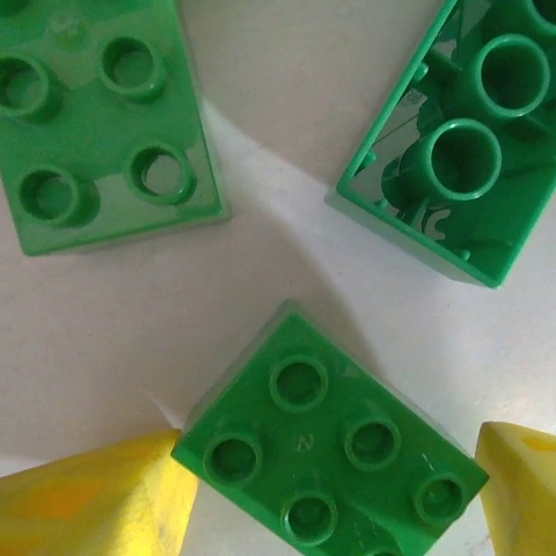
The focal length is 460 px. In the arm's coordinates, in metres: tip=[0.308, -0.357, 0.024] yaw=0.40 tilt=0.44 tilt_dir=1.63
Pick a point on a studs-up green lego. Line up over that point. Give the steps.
Studs-up green lego: pixel (86, 87)
Where the gripper would land: (334, 446)
Offset right in the image ≈ -0.040 m
Offset up in the image ≈ 0.065 m
Image right, in the arm's axes = (cos(yaw), sin(yaw)) = (cos(0.40), sin(0.40)) = (0.921, 0.389)
Image up, in the arm's axes = (-sin(yaw), cos(yaw)) = (-0.389, 0.921)
Move = offset right · image right + offset up · image up = -0.040 · (0.921, 0.389) + 0.065 · (-0.389, 0.921) = (-0.062, 0.044) m
Goal = tip + move = (0.308, -0.357) + (-0.062, 0.044) = (0.246, -0.313) m
Distance to move = √((-0.062)² + 0.044²) = 0.076 m
Lined up before moving (within 0.02 m)? 0.076 ≥ 0.02, so no
